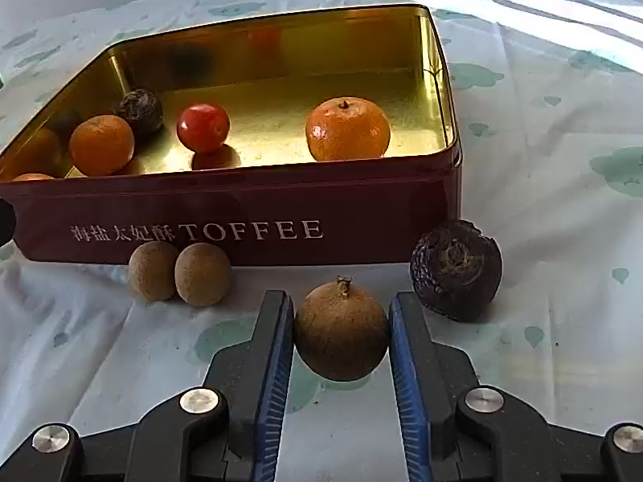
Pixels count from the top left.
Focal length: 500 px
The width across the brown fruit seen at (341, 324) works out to 2cm.
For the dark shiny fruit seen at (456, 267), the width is 3cm.
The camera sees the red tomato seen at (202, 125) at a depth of 27cm.
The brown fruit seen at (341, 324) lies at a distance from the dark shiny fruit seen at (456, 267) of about 7cm.
